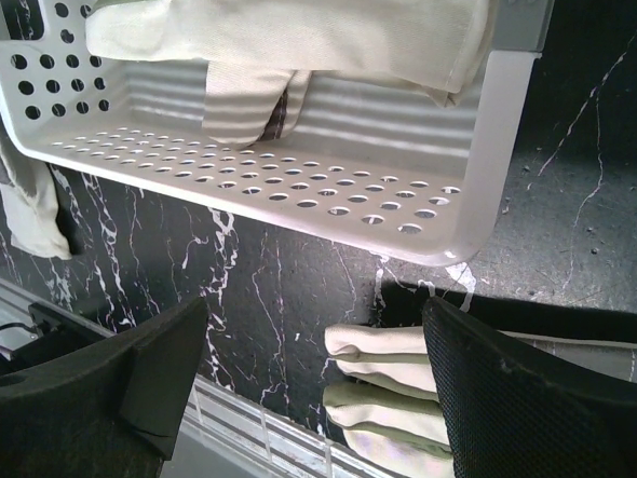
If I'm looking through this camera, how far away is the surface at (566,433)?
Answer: Its depth is about 2.4 inches.
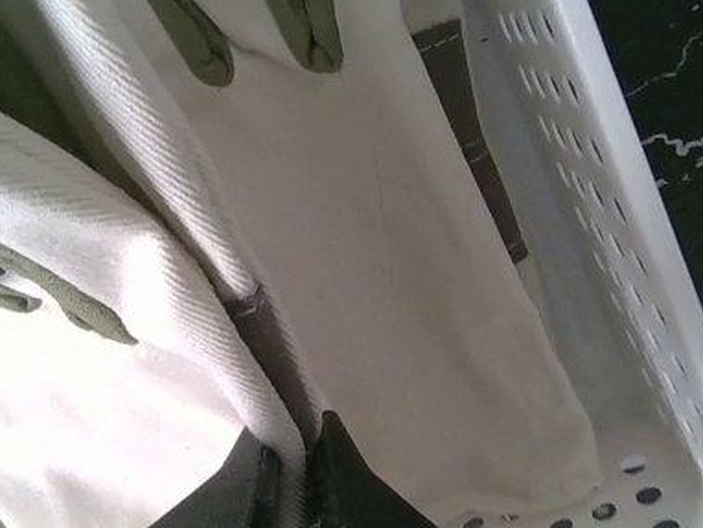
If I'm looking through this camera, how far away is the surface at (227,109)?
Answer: Its depth is about 8.6 inches.
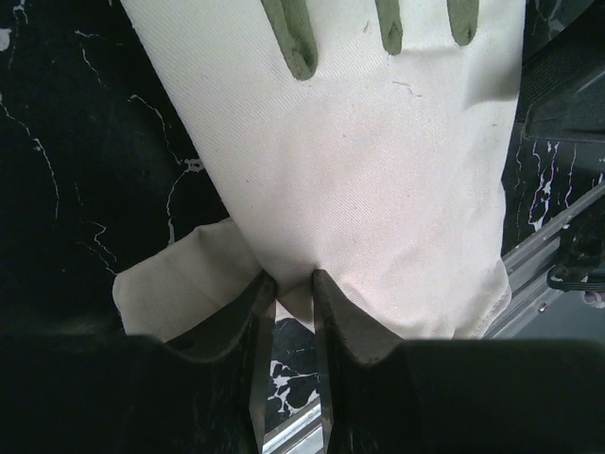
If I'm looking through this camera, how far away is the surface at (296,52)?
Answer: Its depth is about 4.4 inches.
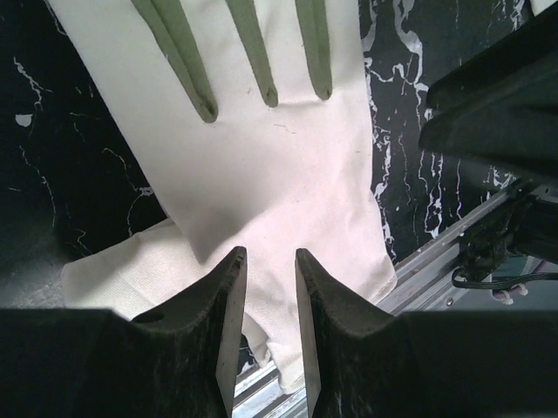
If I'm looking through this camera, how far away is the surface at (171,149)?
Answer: Its depth is about 5.8 inches.
